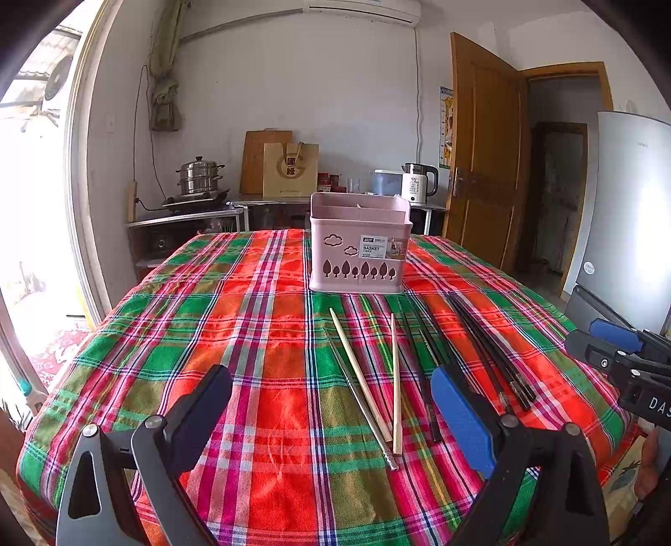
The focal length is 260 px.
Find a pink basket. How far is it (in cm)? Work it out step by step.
Position in the image: (360, 234)
Endpoints: (312, 242), (407, 245)
Size in the image = √((407 − 312)² + (245 − 242)²) = 95 px
Physical size ≈ 13.7 cm
Distance = focal length × physical size ÷ size in the image = 260 × 13.7 ÷ 95 = 37.5 cm
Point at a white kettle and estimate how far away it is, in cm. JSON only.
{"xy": [415, 175], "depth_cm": 123.4}
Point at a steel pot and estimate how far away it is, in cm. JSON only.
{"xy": [199, 177], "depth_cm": 120.1}
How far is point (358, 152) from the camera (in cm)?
154.8
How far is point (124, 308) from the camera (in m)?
0.299
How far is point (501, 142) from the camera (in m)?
1.207
